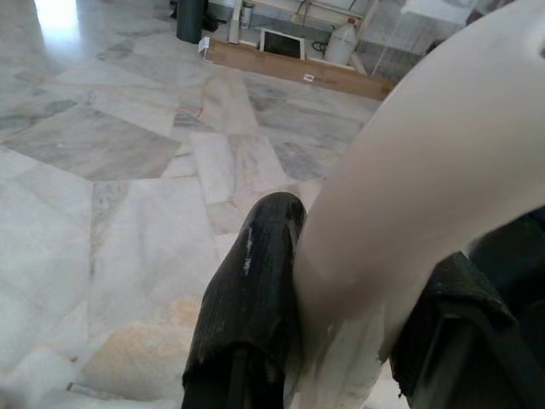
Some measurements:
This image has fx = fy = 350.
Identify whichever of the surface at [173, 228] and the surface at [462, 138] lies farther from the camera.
The surface at [173, 228]
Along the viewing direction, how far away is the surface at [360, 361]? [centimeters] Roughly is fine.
~7 cm
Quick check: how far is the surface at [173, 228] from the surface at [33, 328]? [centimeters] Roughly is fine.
~38 cm
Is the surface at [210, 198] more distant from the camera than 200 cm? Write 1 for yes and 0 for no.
0
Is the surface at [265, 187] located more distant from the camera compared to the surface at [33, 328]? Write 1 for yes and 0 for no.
1
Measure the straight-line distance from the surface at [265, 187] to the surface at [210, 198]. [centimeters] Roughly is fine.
~20 cm
